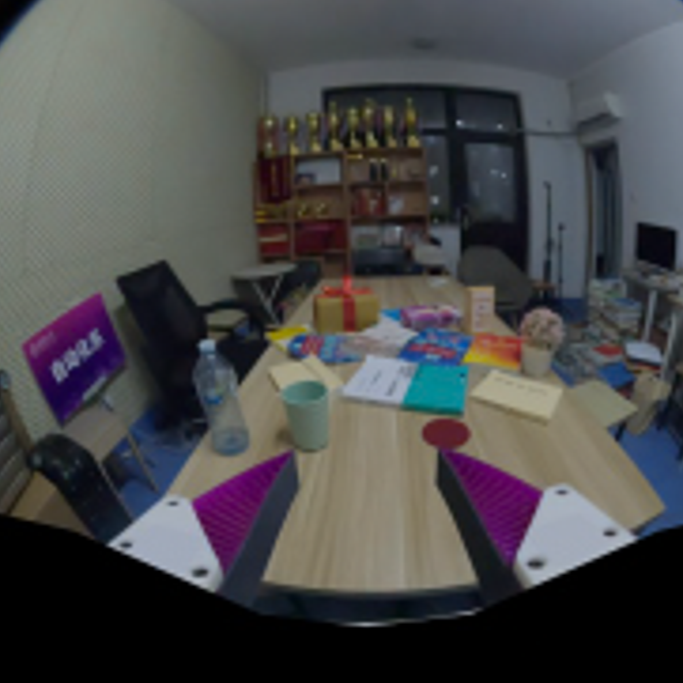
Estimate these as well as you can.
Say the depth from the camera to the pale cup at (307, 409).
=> 539 mm
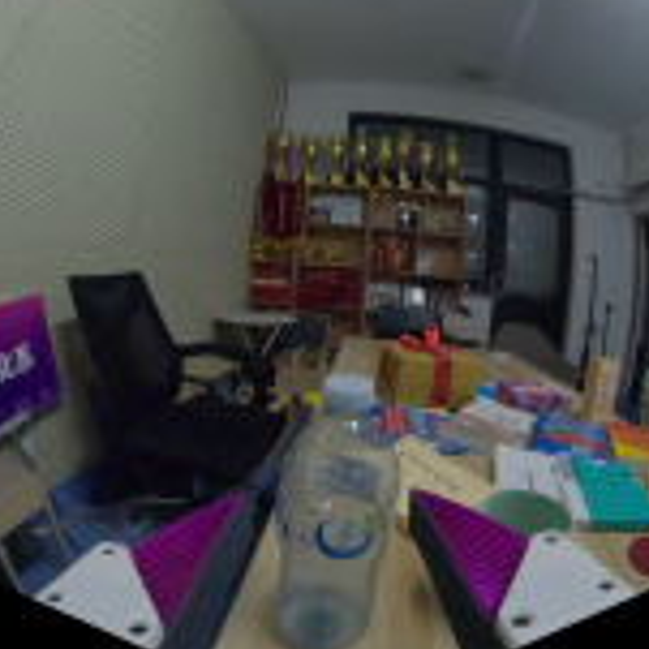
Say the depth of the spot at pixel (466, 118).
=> 3164 mm
